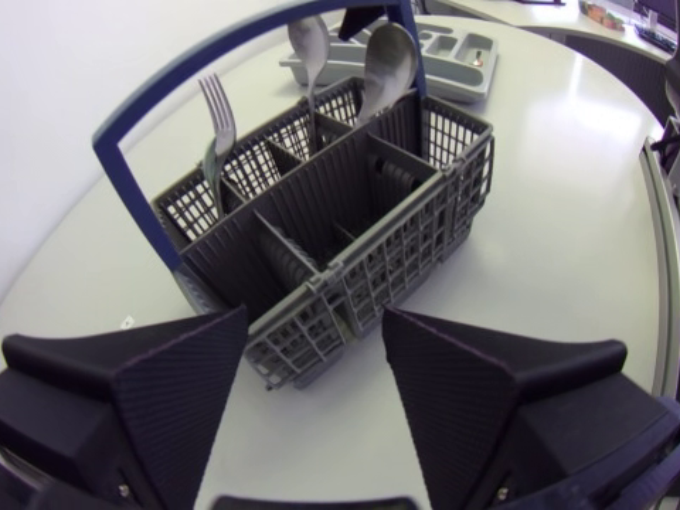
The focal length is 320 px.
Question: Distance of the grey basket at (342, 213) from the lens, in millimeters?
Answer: The camera is 256 mm from the grey basket at (342, 213).

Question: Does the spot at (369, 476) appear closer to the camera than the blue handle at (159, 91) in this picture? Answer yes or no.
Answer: No

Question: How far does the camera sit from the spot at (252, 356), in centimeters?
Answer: Depth: 16.4 cm.

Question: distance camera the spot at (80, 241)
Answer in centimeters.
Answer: Somewhere near 39.8 cm.

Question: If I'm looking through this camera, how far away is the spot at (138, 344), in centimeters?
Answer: 5.3 cm, roughly.

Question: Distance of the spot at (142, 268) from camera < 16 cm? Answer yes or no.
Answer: No

